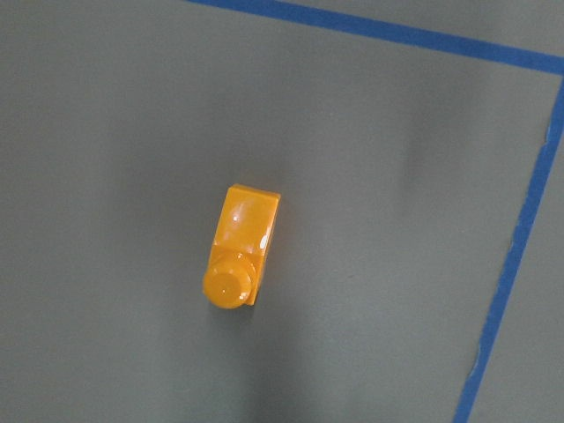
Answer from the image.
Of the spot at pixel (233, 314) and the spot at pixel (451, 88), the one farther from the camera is the spot at pixel (233, 314).
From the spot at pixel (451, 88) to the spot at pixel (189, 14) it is 16.4 cm.
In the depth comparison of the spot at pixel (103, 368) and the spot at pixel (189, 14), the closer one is the spot at pixel (189, 14).
